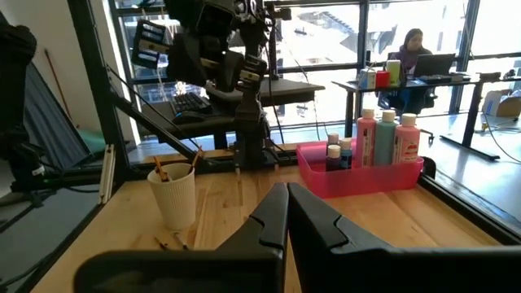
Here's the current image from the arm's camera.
What length does the white ribbed cup at (174,192) have? Answer in a sentence.

End to end, the white ribbed cup at (174,192) spans about 12.3 cm.

Grasp planning: width of the white ribbed cup at (174,192)? Answer in a sentence.

Measured across, the white ribbed cup at (174,192) comes to 7.1 cm.

For the white ribbed cup at (174,192) and the teal squeeze bottle at (386,126), whose distance to the camera is larger? Answer in a sentence.

Of the white ribbed cup at (174,192) and the teal squeeze bottle at (386,126), the one farther from the camera is the teal squeeze bottle.

